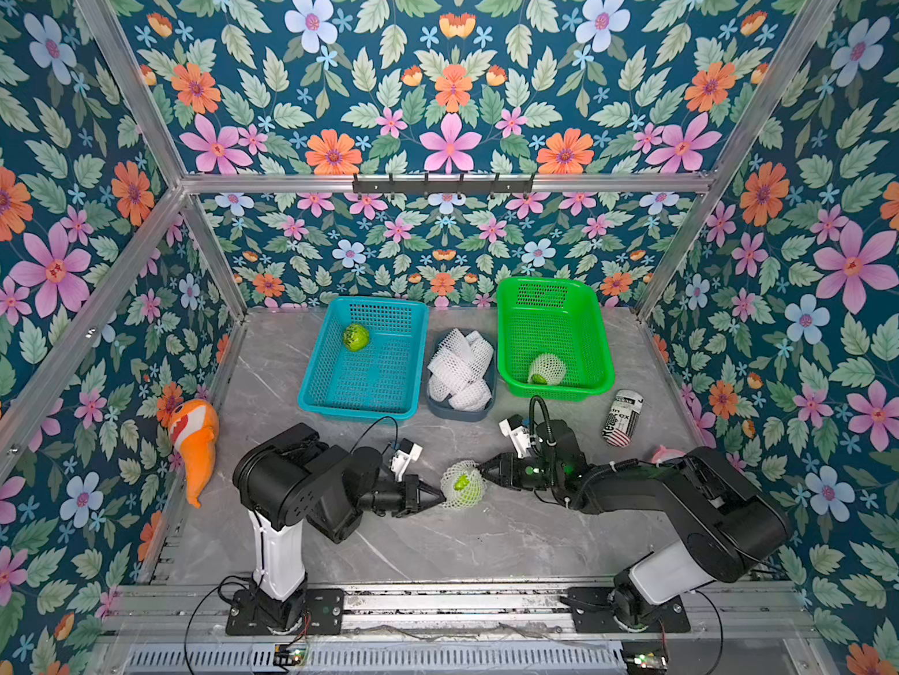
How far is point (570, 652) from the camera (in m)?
0.715
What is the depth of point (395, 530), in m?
0.846
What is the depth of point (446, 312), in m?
1.232
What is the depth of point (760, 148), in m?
0.842
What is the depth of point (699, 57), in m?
0.776
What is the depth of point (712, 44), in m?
0.764
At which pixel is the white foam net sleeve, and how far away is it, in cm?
(554, 369), 99.9 cm
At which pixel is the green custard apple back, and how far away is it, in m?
(357, 338), 1.087 m
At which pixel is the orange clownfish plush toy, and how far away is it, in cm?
(194, 426), 90.1 cm
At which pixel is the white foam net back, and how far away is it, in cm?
(458, 367), 102.8 cm
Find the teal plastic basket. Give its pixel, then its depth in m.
(384, 379), 1.066 m
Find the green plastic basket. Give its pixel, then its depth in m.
(553, 343), 1.137 m
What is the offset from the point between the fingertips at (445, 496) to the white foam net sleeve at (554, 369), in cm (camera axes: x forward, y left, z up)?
14.3, -26.5, 25.0
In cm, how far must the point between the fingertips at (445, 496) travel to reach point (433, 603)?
18.7
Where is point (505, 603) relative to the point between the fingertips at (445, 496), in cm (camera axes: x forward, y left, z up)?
-9.1, -10.3, -16.1
